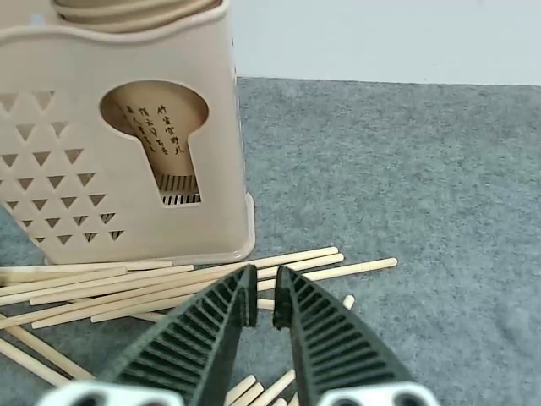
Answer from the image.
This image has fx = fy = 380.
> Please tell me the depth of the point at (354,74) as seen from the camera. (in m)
Depth: 0.437 m.
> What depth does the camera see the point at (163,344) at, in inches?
Maybe 3.6 in.
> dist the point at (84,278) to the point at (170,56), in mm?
About 156 mm, straight-line.
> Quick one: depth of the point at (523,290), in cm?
The depth is 23.7 cm.
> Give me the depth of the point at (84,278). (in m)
Around 0.240 m.
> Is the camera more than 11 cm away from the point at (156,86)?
Yes.
